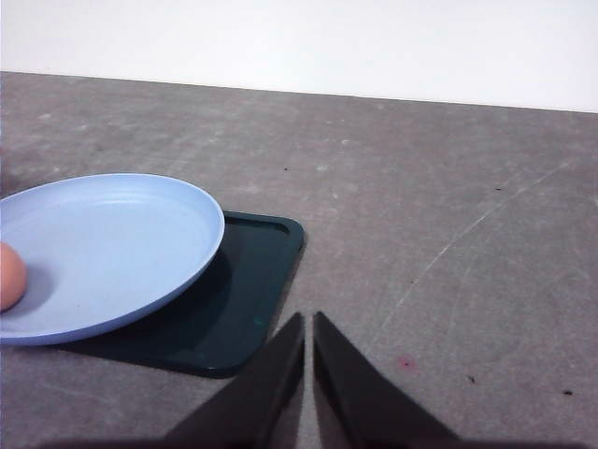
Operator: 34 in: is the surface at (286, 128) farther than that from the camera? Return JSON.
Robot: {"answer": false}
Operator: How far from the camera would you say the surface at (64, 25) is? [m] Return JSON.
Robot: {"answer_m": 0.725}
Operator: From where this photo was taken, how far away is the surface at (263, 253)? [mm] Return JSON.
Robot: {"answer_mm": 334}
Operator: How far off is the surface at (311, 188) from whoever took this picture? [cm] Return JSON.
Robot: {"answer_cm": 43.5}
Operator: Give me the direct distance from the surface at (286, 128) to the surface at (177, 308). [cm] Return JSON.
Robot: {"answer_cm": 34.9}
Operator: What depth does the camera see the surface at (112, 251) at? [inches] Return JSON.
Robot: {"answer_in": 12.8}
